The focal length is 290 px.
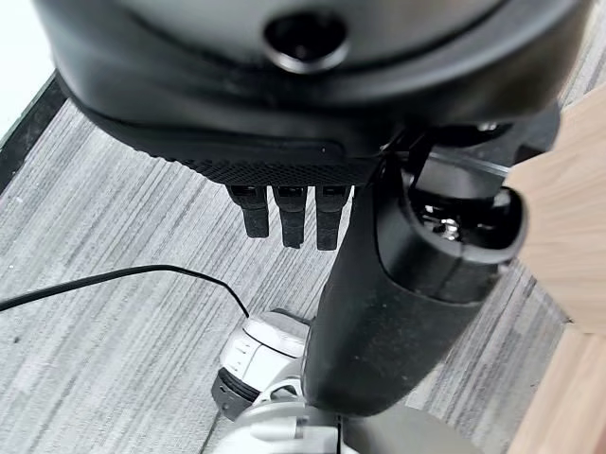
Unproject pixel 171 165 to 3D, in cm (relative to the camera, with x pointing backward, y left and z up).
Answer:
(-57.8, 29.2, 14.5)

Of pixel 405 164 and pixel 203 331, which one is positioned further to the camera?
pixel 203 331

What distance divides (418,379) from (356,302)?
0.147 ft

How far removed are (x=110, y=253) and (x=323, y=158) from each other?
64.2 cm

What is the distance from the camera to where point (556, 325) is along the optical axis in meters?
0.56

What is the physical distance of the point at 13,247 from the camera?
1.790 feet

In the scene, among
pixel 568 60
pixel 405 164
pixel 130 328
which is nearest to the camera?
pixel 568 60

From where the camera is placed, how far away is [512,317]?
56.7 centimetres

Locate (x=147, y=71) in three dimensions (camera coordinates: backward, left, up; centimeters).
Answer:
(-4.7, 2.7, 2.7)

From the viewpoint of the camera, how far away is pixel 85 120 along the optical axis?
57.2 cm

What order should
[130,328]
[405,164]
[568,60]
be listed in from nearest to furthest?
[568,60] < [405,164] < [130,328]

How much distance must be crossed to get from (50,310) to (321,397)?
0.65 metres

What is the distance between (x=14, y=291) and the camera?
54.1 centimetres

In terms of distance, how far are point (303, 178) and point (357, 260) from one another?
1.16 inches

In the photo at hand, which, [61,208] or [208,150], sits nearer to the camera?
[208,150]

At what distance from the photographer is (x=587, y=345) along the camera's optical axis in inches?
20.29

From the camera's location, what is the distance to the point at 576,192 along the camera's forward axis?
15.46 inches

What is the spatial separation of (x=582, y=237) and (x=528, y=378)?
0.30 metres

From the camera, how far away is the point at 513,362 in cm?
56.3

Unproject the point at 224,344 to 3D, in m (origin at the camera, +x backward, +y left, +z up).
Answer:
(-0.562, 0.180, -0.209)

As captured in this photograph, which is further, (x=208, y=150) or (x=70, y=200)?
(x=70, y=200)

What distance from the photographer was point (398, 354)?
0.321 ft

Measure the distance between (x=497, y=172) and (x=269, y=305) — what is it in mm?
550
